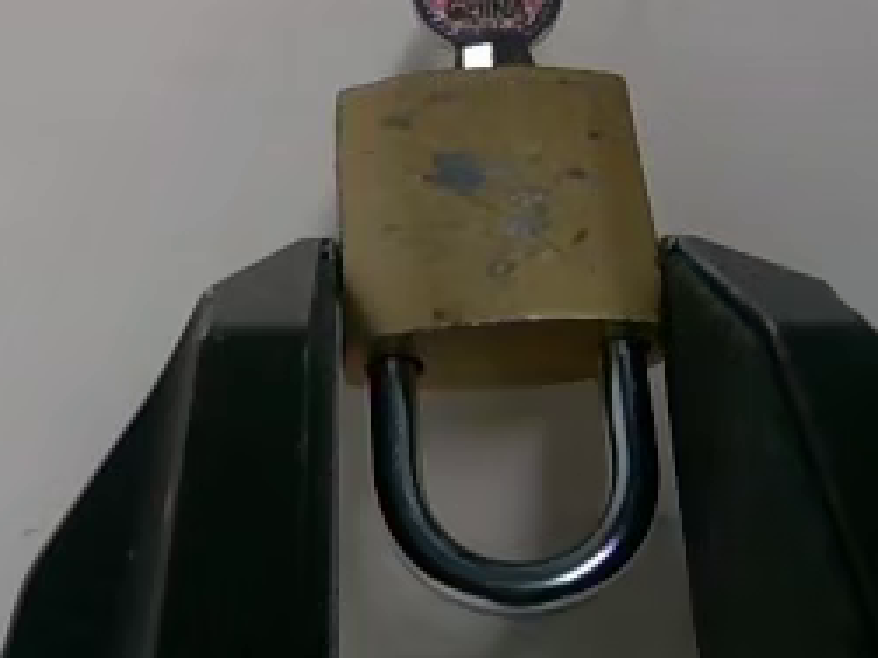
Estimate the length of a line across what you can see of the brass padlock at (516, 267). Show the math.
Physical size ~ 2.1 cm
Edges: (343, 276), (654, 260)
Size in pixels = sqrt((654 - 343)**2 + (276 - 260)**2) = 311 px
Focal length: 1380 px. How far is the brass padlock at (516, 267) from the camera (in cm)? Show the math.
Depth = focal length * physical size / size in pixels = 1380 * 2.1 / 311 = 9.3 cm
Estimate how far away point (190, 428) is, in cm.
7.3
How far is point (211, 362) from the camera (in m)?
0.079
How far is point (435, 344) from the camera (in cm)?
9.3
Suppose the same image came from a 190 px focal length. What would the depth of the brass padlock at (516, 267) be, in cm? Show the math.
Depth = focal length * physical size / size in pixels = 190 * 2.1 / 311 = 1.3 cm
